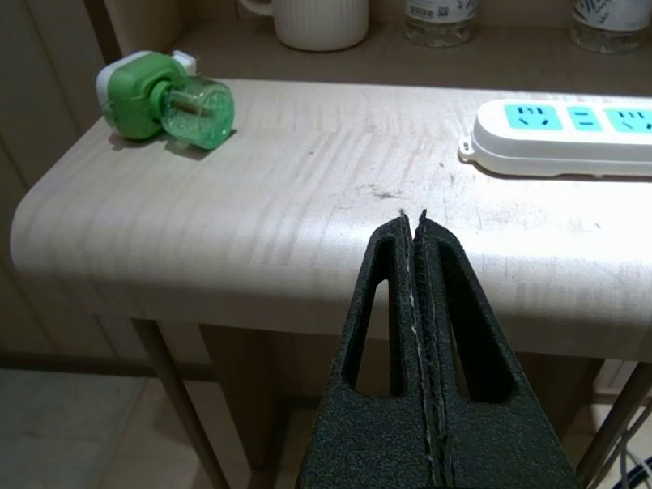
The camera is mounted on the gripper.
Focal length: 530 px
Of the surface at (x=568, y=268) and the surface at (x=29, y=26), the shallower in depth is the surface at (x=568, y=268).
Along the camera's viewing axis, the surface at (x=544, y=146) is 12.7 in out.
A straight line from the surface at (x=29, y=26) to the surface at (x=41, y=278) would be 17.4 in long.
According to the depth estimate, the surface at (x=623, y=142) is 12.3 in from the camera.
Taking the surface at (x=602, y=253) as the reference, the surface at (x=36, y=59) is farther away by 15.6 in.
